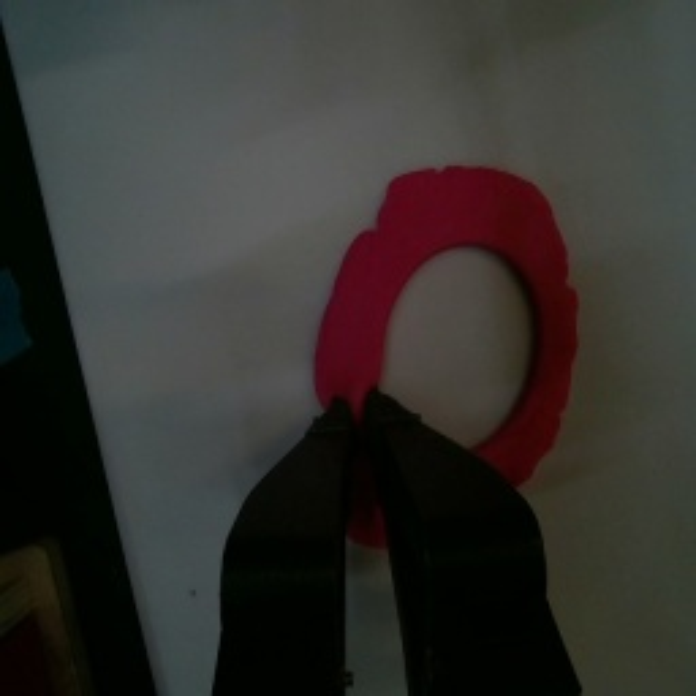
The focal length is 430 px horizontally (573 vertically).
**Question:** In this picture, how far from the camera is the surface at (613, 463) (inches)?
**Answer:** 5.9 in.

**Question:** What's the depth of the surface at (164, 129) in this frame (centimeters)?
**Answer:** 14.7 cm.

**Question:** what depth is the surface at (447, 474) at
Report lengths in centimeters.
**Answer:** 8.9 cm.

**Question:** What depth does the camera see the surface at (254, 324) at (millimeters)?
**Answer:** 149 mm.

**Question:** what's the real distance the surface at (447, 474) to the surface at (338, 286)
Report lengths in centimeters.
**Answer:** 7.1 cm.

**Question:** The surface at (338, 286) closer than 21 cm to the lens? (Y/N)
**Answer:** Y.

